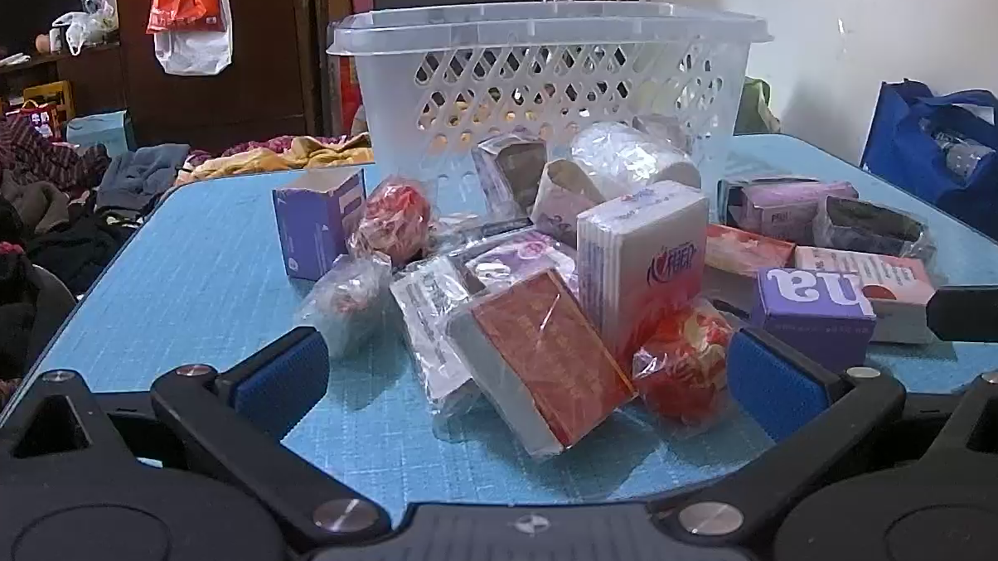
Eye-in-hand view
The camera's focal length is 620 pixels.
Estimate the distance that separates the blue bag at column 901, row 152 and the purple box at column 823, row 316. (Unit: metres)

Straight line: 0.628 m.

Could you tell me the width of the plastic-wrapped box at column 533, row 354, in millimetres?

About 45 mm.

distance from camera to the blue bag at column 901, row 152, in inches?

Depth: 28.0 in.

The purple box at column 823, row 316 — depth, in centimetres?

Depth: 22.0 cm.

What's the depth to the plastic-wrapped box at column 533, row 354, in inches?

About 8.2 in.

